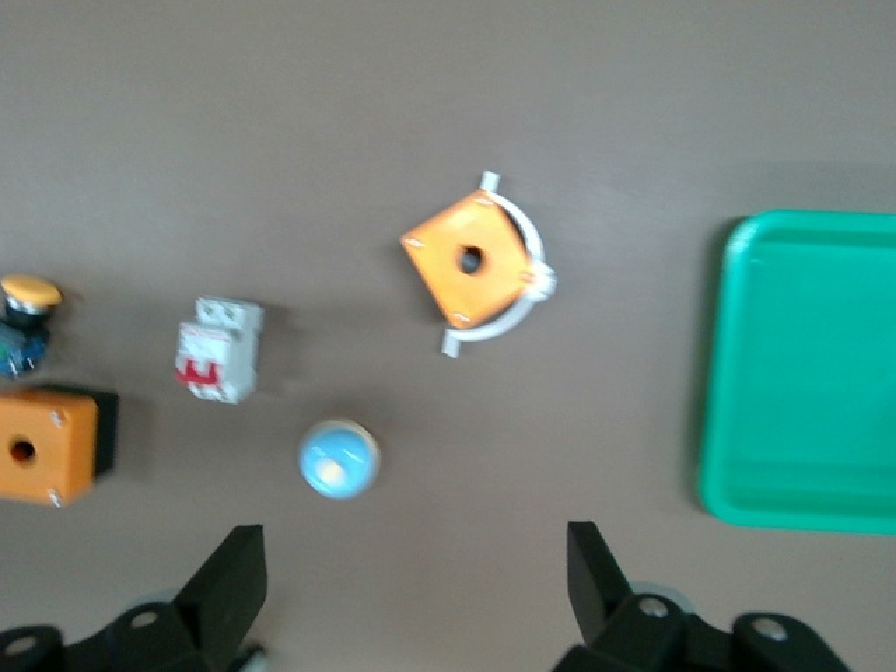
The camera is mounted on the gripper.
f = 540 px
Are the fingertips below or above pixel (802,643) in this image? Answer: The fingertips appear above pixel (802,643) in the image.
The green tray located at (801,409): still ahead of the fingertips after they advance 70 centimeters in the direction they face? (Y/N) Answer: N.
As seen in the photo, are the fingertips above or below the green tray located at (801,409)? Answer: The fingertips appear below the green tray located at (801,409) in the photo.
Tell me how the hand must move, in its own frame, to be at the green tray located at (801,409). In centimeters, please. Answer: Using the gripper's own axes, the move from the fingertips to the green tray located at (801,409) is 31.8 centimeters to the right, 3.7 centimeters down and 29.7 centimeters forward.
